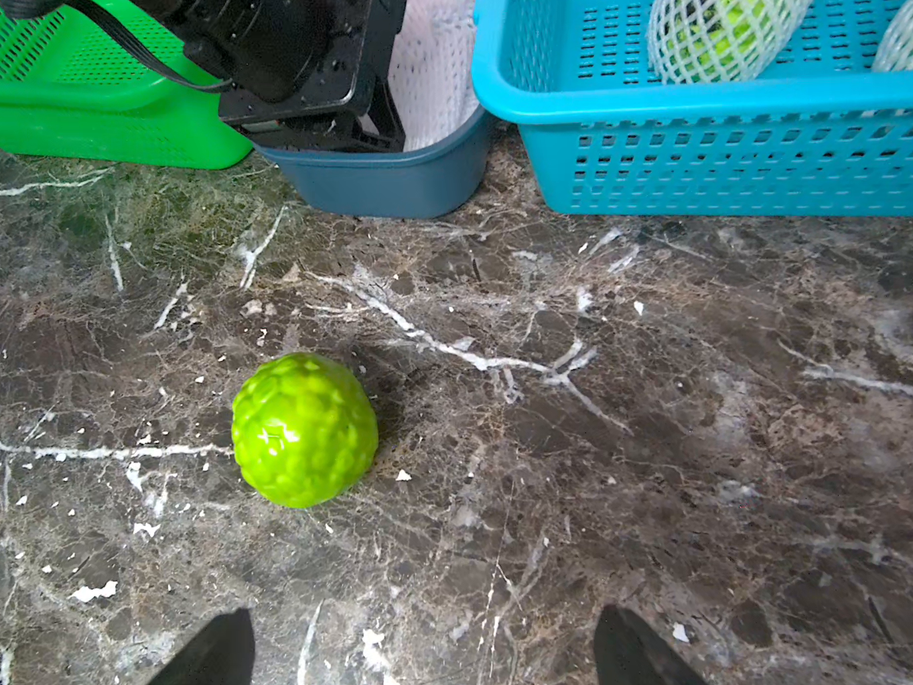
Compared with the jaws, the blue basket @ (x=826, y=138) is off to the right.
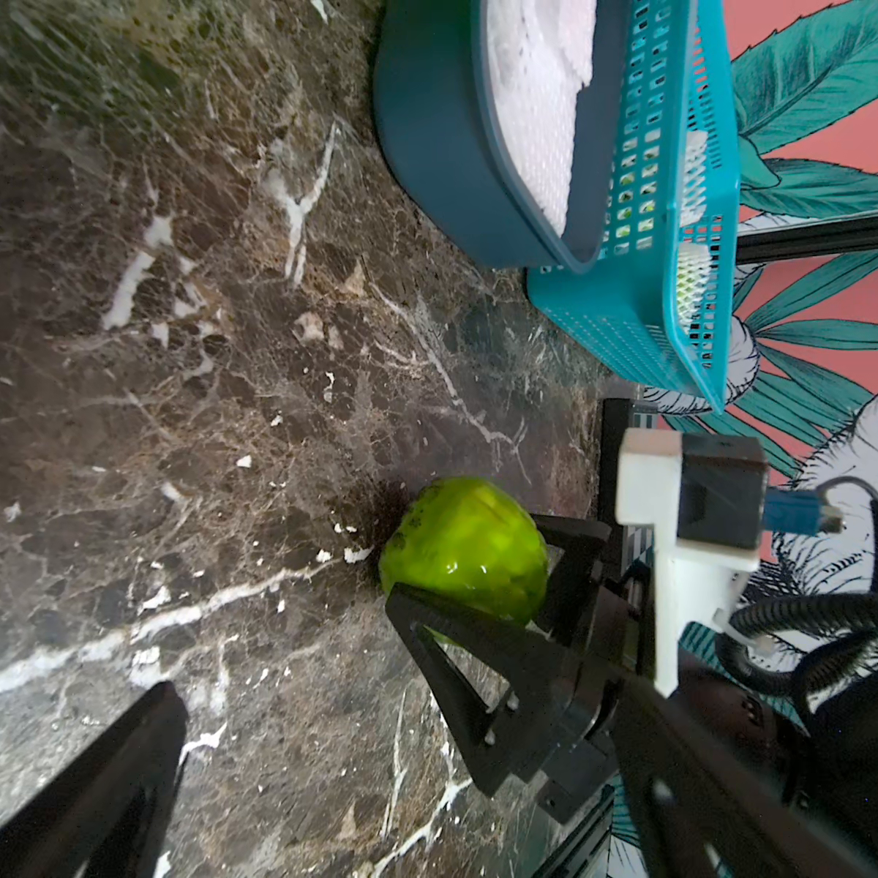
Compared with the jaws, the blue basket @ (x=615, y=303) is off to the right.
